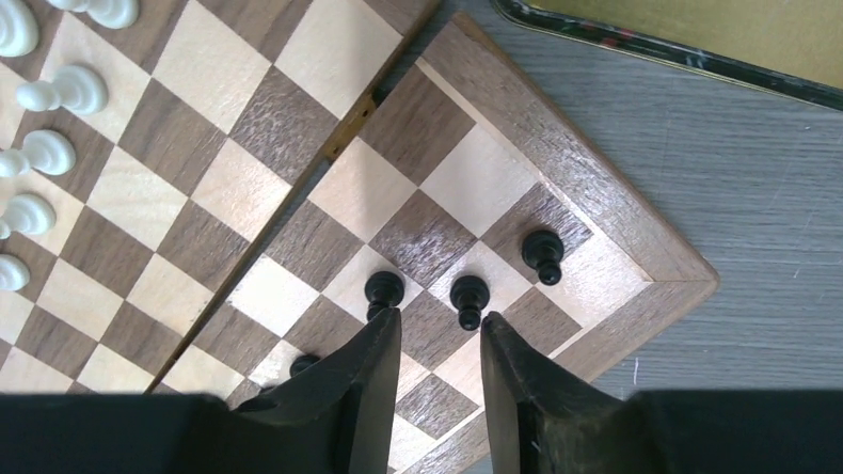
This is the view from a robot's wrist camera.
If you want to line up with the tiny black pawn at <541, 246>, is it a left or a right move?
Right
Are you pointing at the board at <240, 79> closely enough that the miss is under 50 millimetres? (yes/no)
No
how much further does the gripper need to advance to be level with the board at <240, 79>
Around 6.1 centimetres
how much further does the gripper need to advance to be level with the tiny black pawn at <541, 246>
Around 2.9 centimetres
